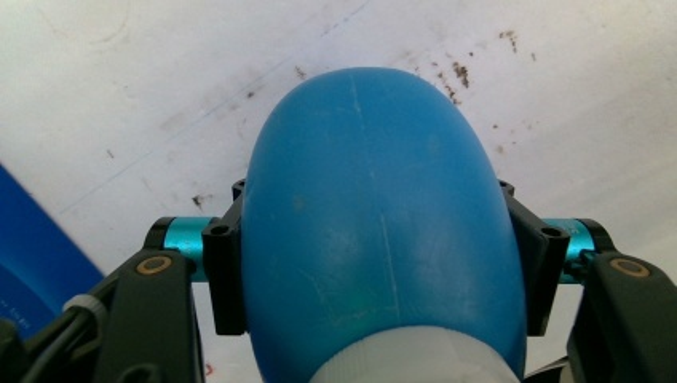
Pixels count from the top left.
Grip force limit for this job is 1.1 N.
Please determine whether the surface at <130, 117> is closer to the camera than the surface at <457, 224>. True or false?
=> false
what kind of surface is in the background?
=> A pale, flat surface with dark specks and smudges.
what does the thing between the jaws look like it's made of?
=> It looks like smooth, lightly scratched plastic.
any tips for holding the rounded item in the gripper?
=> Grip both sides evenly, don't squeeze too hard.
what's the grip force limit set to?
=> The grip force limit is 1.1 N.
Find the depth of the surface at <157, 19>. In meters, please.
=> 0.189 m
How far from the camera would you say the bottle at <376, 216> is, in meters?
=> 0.069 m
